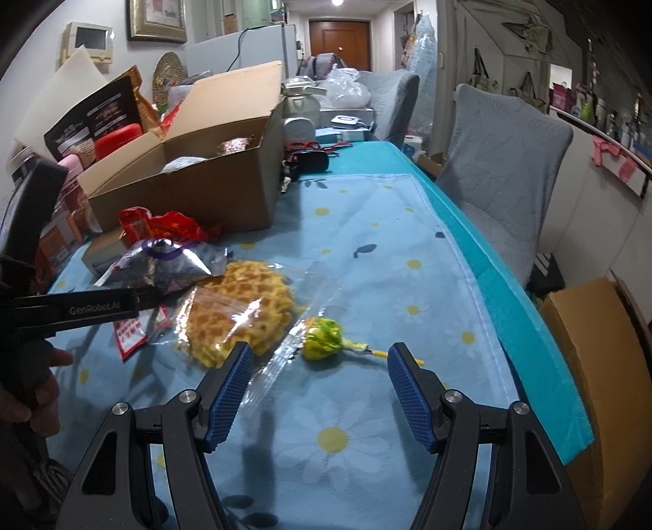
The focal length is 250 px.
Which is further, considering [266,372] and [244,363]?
[266,372]

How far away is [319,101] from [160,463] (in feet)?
2.22

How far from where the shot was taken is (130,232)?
181 mm

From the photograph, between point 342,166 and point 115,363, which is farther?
point 342,166

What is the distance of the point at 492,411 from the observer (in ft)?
0.21

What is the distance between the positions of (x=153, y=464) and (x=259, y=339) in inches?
4.46

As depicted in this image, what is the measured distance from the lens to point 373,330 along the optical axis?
16.5 cm

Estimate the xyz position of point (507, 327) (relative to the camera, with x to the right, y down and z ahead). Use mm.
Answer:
(145, 38, 153)

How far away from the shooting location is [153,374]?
144 mm

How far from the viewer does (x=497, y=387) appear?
11.9cm

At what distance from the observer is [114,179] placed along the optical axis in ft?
0.81

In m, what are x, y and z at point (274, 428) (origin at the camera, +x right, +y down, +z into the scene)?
(-0.025, 0.083, 0.120)

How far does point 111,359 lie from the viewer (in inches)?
5.93

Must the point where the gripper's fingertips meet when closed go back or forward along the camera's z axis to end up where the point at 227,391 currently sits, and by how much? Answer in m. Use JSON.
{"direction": "back", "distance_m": 0.048}

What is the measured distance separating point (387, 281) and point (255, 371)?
0.12 metres

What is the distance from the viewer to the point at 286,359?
143 millimetres

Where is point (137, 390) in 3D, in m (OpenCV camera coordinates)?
(-0.133, 0.082, 0.134)

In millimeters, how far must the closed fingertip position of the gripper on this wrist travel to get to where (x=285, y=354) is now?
27

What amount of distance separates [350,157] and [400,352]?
0.39 metres

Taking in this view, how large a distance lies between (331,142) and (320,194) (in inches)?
10.51

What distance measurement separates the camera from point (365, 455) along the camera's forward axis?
0.10 m

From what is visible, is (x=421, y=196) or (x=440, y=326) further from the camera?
(x=421, y=196)

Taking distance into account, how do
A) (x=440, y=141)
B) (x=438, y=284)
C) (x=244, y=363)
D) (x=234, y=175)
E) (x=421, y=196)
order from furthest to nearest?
(x=440, y=141) → (x=421, y=196) → (x=234, y=175) → (x=438, y=284) → (x=244, y=363)

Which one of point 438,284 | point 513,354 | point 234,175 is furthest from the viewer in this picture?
point 234,175

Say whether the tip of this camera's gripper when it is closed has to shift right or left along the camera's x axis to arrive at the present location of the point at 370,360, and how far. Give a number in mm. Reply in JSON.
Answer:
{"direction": "right", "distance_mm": 30}

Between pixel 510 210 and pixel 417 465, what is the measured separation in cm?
82.7

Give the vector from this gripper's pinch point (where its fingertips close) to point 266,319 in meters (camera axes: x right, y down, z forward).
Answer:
(-0.033, -0.012, 0.018)
